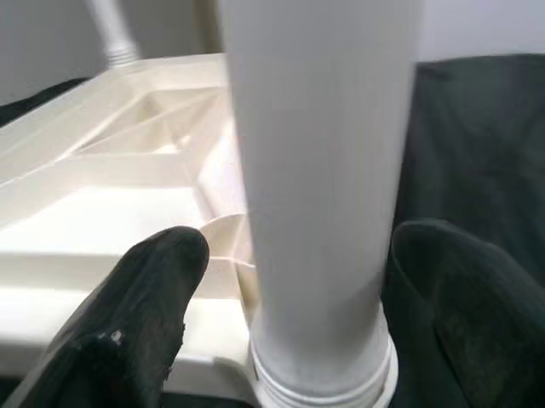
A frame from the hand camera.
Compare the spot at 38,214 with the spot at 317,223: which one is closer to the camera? spot at 317,223
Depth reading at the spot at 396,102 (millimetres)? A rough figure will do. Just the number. 63
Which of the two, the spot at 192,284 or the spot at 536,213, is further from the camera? spot at 536,213
